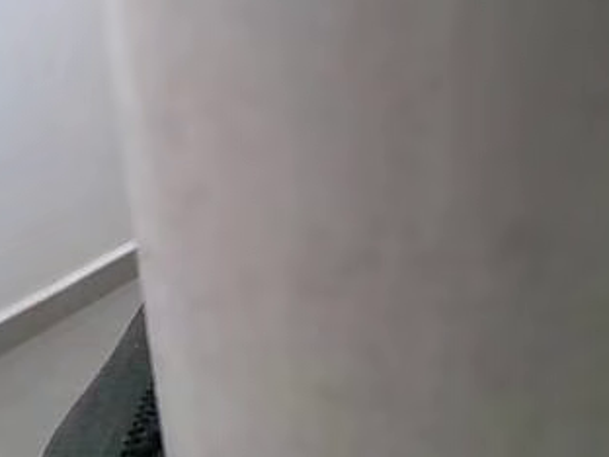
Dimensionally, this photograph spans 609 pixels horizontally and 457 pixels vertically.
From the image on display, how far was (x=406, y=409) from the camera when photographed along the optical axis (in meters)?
0.060

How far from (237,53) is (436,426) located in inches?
1.23

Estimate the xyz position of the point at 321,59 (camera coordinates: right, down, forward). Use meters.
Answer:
(0.001, -0.011, 0.051)

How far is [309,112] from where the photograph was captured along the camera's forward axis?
0.052 meters

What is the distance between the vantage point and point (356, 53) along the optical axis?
50mm

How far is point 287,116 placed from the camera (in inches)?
2.09

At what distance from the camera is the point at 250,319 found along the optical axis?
0.060 meters

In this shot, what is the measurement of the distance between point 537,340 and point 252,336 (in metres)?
0.021

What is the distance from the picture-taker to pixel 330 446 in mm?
62

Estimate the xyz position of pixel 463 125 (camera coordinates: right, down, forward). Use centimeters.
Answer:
(1.0, -0.7, 5.1)

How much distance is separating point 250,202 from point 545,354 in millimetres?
24

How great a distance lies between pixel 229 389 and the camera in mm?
63

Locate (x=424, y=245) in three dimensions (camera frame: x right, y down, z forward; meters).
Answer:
(0.008, 0.001, 0.055)

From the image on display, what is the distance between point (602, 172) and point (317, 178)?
19 millimetres

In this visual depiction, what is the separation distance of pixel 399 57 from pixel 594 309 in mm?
22

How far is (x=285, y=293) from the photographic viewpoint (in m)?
0.058

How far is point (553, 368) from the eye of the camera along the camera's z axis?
57 mm
